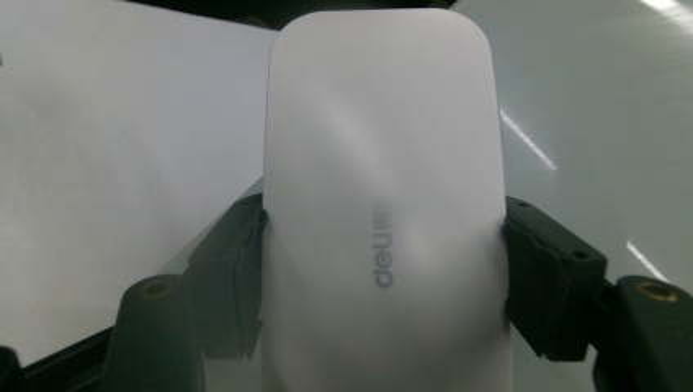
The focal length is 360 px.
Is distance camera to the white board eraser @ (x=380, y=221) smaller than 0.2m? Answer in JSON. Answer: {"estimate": true}
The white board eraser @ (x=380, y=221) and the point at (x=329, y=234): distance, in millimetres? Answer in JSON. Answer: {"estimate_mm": 13}
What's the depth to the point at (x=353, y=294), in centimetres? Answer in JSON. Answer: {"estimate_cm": 8.5}
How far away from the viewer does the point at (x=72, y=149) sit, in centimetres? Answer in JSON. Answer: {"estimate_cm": 23.4}
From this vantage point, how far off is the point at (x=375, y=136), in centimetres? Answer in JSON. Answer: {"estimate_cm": 9.0}
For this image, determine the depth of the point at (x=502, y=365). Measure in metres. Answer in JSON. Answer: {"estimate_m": 0.083}
